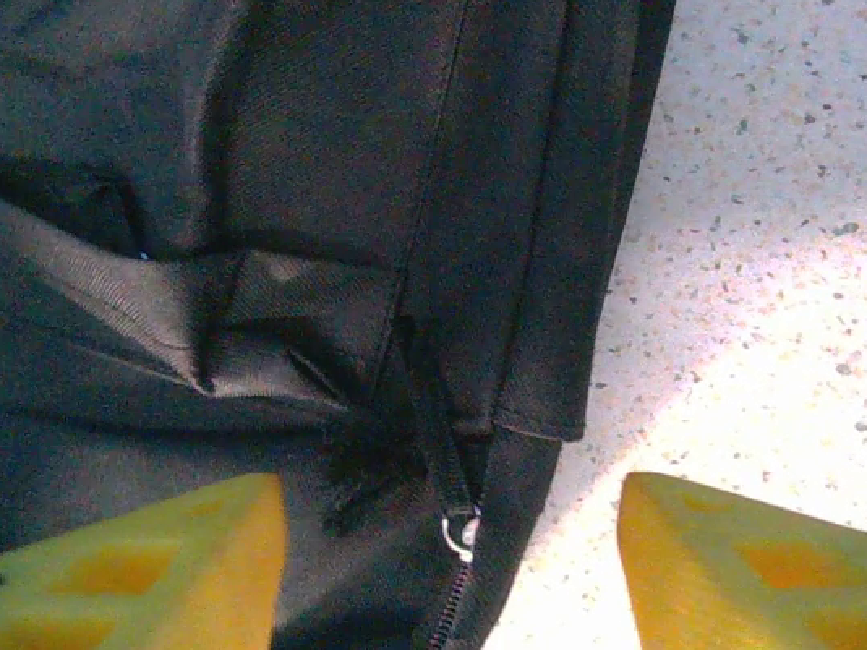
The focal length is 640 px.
Q: From the fingertips, how would one move along the gripper's axes to arrive at the bag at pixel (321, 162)? Reply in plain English.
A: To get to the bag: 3.7 cm to the left, 1.9 cm up and 11.1 cm forward.
